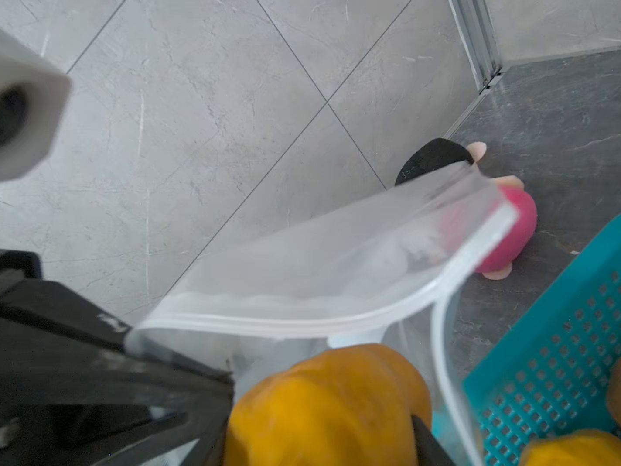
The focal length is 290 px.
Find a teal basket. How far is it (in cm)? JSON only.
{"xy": [576, 361], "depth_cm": 20.0}
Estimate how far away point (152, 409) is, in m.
0.102
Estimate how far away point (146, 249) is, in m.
0.458
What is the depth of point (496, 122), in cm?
45.4
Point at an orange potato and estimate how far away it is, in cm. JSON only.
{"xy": [328, 407], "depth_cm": 7.2}
